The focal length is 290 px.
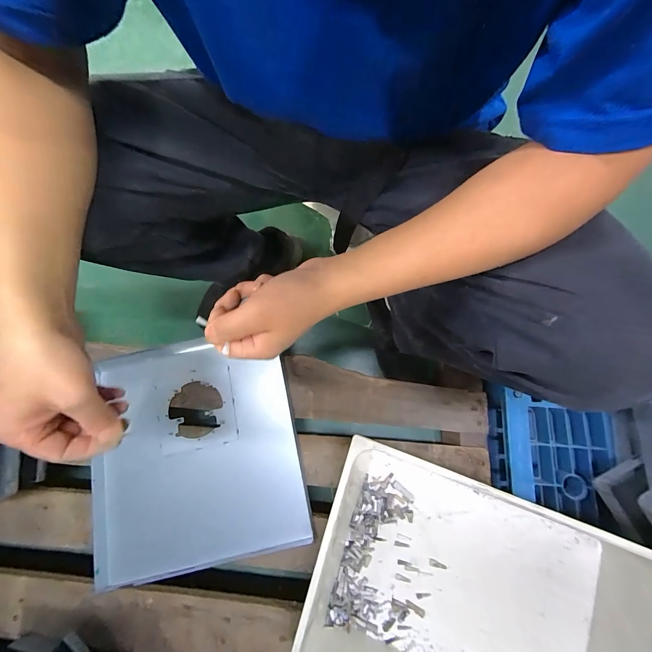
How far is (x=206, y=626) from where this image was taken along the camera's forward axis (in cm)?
42.6

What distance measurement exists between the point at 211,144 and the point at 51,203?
18.5 cm

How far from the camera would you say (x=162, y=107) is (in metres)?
0.322

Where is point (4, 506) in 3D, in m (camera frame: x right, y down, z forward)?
(-0.503, 0.283, 0.460)

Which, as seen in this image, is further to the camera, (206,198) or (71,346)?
(206,198)

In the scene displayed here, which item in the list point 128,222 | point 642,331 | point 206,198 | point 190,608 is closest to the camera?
point 642,331

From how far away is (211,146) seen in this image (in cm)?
35.6

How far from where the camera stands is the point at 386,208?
352 millimetres

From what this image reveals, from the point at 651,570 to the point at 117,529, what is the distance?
0.683 m

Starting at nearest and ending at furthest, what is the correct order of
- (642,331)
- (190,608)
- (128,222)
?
(642,331) → (128,222) → (190,608)

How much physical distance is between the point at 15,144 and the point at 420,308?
0.422 metres

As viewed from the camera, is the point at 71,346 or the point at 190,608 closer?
the point at 71,346

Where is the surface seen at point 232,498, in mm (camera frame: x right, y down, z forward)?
(-148, 272, 464)

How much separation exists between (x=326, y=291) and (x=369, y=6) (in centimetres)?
20.2

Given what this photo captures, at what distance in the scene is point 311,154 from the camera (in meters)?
0.373

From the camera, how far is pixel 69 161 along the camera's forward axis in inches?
10.02

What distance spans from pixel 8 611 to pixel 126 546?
0.633ft

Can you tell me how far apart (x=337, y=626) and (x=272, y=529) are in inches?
5.83

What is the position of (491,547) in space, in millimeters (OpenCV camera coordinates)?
(225, 302, 401)

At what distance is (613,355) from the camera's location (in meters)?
0.195

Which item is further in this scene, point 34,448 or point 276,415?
point 276,415

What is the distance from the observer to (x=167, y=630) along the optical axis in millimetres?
431

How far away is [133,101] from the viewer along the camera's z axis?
30.5 cm
